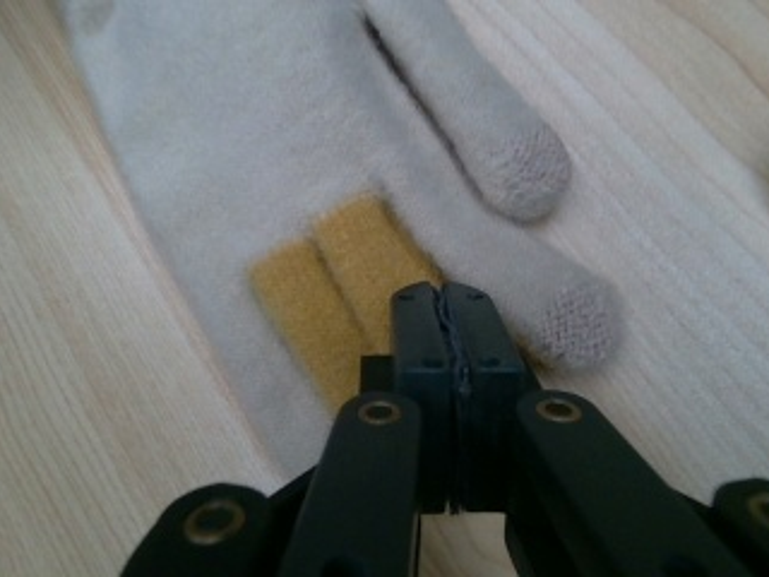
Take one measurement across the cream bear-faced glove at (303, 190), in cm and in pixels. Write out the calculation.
Physical span ~ 9.9 cm
Edges: (156, 244), (529, 109)
Span in pixels = sqrt((529 - 156)**2 + (244 - 109)**2) = 397 px
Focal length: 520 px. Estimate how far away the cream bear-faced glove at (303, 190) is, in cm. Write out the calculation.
Distance = focal length * physical span / span in pixels = 520 * 9.9 / 397 = 13.0 cm
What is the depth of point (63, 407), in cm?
13.0
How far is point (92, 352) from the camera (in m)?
0.13
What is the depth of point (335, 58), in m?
0.13
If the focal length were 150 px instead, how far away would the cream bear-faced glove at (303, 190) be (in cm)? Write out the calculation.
Distance = focal length * physical span / span in pixels = 150 * 9.9 / 397 = 3.7 cm
